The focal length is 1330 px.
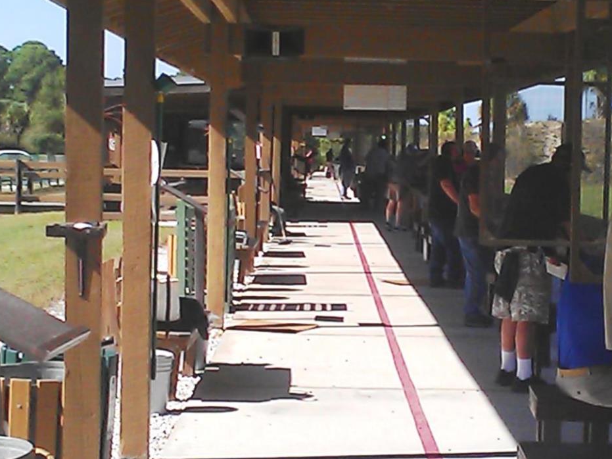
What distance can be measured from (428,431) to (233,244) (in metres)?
5.45

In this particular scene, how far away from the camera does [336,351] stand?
10852mm

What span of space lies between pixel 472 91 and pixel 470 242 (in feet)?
26.7

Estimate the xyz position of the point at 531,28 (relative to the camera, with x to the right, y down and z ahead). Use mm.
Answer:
(2136, -1903, 12547)

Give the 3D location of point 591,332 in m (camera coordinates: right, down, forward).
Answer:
(1.28, 0.46, 5.94)

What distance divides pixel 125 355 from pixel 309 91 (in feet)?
48.6

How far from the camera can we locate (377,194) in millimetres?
31084

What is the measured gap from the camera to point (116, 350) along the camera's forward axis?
7153mm

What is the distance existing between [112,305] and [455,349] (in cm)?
344

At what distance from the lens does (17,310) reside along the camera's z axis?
457 centimetres

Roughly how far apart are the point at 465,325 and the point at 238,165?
14316 mm

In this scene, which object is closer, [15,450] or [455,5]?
[15,450]

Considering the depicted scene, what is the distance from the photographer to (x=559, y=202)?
26.7 feet

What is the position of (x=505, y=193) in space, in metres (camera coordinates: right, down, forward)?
(1.63, -0.29, 10.83)

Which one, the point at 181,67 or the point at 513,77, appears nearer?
the point at 513,77

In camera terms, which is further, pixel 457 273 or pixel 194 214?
pixel 457 273

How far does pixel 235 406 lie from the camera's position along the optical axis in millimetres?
8664

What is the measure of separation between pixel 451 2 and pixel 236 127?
19.4 meters

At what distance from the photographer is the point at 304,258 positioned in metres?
19.2

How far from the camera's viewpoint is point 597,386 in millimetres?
5852

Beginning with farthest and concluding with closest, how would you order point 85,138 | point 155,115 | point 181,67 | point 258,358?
1. point 181,67
2. point 258,358
3. point 155,115
4. point 85,138

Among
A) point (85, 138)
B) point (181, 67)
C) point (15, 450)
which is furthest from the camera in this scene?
point (181, 67)

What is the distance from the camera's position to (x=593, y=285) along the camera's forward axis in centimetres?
630
